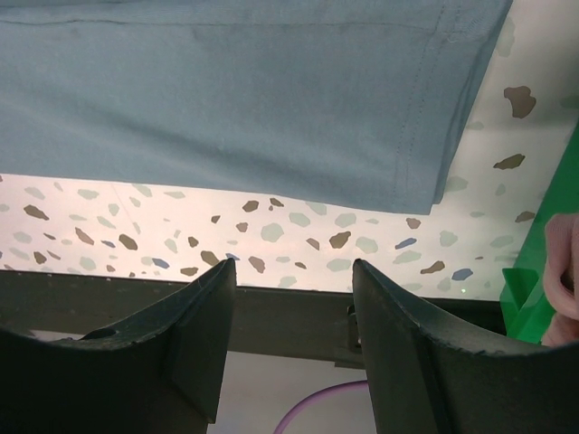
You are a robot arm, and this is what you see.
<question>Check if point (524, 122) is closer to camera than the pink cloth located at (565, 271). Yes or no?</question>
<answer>No.</answer>
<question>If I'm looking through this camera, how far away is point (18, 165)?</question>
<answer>About 25.3 centimeters.</answer>
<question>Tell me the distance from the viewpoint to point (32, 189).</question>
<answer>About 27.1 centimeters.</answer>
